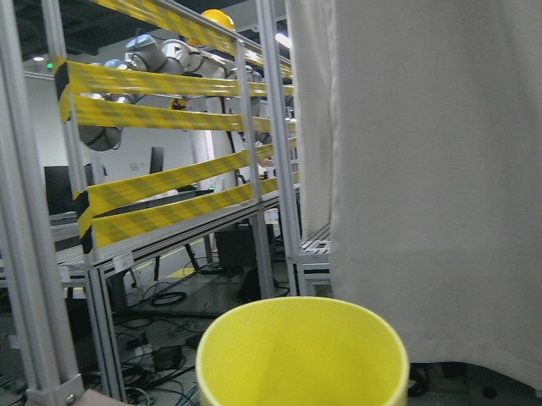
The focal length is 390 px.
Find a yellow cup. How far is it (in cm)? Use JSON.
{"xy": [356, 350], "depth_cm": 15.2}
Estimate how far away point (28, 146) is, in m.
0.33
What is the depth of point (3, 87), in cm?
31.9
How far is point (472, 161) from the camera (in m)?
0.74
